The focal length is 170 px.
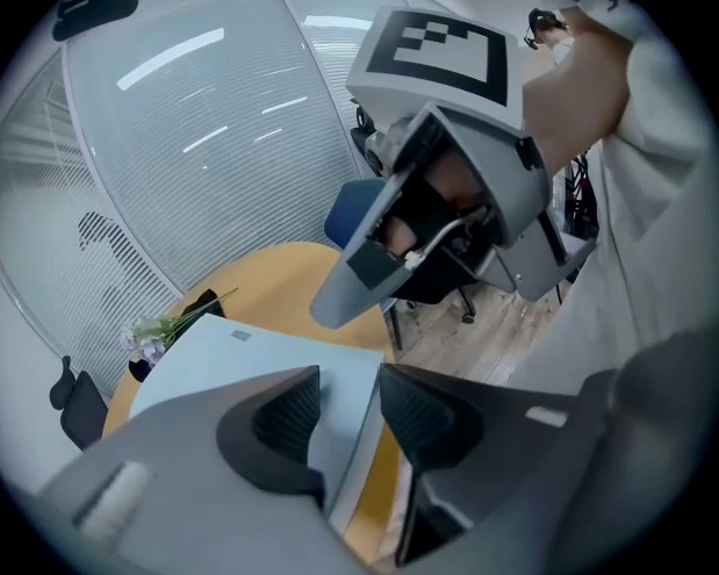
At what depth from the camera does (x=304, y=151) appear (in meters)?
0.674

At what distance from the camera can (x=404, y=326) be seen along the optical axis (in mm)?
1063

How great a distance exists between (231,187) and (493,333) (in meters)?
1.503

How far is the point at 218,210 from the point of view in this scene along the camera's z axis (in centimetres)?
57.9

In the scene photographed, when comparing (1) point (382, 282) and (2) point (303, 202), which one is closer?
(1) point (382, 282)

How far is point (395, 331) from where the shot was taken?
0.863 metres

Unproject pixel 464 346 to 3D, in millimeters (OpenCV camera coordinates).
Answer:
(576, 328, 868)

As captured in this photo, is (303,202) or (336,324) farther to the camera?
(303,202)

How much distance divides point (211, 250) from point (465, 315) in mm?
1377

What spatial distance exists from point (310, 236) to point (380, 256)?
867mm

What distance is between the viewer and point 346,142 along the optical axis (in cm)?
75.8

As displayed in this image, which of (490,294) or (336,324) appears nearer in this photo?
(336,324)

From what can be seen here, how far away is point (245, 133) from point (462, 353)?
4.872 feet

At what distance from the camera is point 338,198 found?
717mm

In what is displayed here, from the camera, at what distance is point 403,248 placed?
0.102m

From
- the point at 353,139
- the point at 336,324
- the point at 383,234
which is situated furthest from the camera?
the point at 353,139

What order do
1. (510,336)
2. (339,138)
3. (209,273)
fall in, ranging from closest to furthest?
(209,273), (339,138), (510,336)

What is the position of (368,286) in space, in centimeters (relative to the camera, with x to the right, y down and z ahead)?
(0.6, -0.1, 10.8)

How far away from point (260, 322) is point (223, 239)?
0.627 m

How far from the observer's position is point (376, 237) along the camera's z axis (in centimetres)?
9.9

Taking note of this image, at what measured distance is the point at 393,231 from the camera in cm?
10.0

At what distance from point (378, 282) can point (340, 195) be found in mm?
726

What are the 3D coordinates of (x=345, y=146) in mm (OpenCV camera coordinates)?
(-66, -743, 767)
